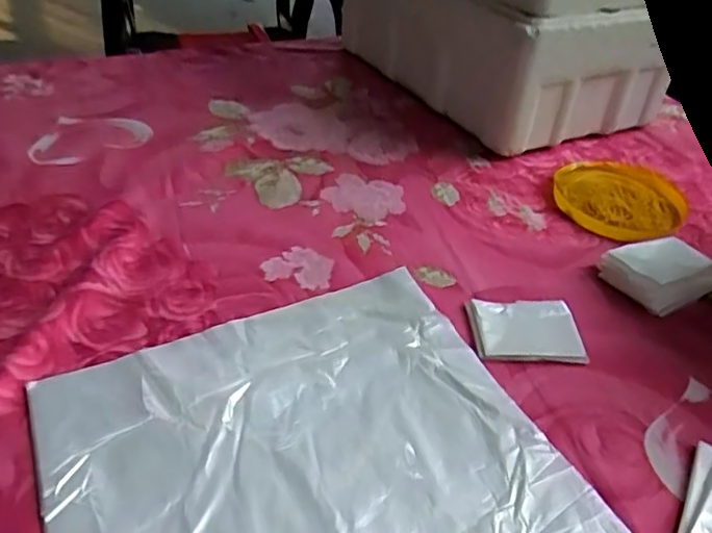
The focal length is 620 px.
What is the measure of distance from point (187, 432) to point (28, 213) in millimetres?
315

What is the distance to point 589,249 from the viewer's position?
583 millimetres

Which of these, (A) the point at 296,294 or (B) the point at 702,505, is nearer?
(B) the point at 702,505

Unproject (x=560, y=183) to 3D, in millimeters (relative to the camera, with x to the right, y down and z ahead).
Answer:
(216, -88, 655)

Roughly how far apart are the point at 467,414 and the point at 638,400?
129 millimetres

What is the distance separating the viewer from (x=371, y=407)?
42.6 cm

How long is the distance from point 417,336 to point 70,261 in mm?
302

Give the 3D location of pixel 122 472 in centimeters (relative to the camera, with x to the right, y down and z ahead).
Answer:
(-14.4, 12.7, 38.1)

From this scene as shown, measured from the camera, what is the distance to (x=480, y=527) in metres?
0.363

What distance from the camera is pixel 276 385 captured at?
1.408 feet

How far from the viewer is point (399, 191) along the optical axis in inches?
24.86

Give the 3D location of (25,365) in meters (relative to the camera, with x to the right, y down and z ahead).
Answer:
(-0.233, 0.070, 0.436)

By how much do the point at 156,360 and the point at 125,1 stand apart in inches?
42.13

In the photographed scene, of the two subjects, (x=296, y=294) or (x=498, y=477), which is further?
(x=296, y=294)

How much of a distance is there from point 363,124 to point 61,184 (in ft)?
1.094

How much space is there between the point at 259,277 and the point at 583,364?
0.270m

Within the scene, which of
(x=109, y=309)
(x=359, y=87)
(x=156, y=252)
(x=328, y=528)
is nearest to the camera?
(x=328, y=528)

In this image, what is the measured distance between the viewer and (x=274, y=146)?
687 millimetres

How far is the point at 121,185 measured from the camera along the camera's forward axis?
617 millimetres

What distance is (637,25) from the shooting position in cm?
64.2

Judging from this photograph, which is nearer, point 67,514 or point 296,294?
point 67,514

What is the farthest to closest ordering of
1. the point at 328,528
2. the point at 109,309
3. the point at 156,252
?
the point at 156,252
the point at 109,309
the point at 328,528

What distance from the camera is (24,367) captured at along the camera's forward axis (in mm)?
434
